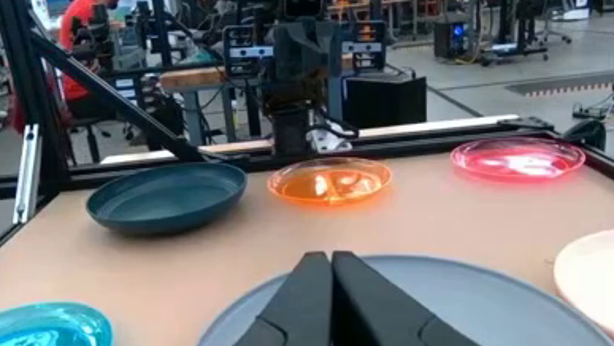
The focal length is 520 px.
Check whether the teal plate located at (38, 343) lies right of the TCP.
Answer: no
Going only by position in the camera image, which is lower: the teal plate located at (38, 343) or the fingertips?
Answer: the teal plate located at (38, 343)
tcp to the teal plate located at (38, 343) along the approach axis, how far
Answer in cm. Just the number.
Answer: 24.4
